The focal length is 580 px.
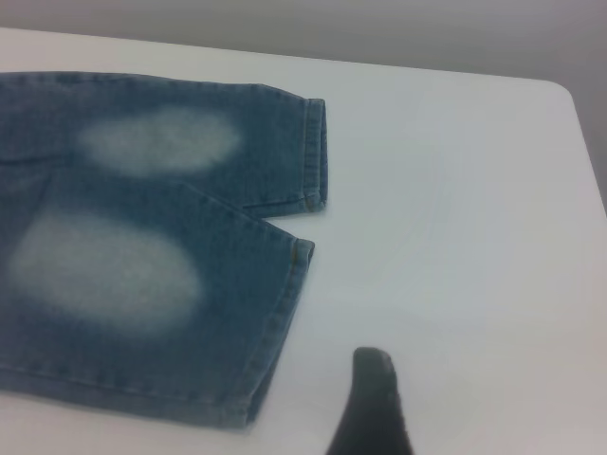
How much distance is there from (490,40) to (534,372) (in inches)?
18.30

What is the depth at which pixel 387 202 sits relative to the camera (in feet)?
1.934

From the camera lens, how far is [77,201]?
56.0 centimetres

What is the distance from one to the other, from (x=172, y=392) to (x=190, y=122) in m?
0.314

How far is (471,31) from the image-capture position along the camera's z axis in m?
0.752

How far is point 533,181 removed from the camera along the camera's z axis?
0.618 metres

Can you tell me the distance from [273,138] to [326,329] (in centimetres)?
24.1

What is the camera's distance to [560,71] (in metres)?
0.776

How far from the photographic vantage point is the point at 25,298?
48.7cm

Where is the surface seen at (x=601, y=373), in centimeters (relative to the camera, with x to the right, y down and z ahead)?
(24.8, 11.6, 47.7)

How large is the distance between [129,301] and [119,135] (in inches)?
8.48

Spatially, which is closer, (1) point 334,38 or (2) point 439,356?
(2) point 439,356

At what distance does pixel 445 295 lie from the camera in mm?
519

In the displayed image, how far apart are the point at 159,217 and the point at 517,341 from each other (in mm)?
339

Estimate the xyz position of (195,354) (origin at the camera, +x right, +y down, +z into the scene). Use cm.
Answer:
(-8.2, 9.8, 46.3)

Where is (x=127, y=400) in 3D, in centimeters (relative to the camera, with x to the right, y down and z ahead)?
(-12.9, 12.7, 43.8)

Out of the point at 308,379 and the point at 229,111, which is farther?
the point at 229,111

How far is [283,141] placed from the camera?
63.4cm

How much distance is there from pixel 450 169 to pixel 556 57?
0.274 m

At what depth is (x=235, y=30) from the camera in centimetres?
79.8
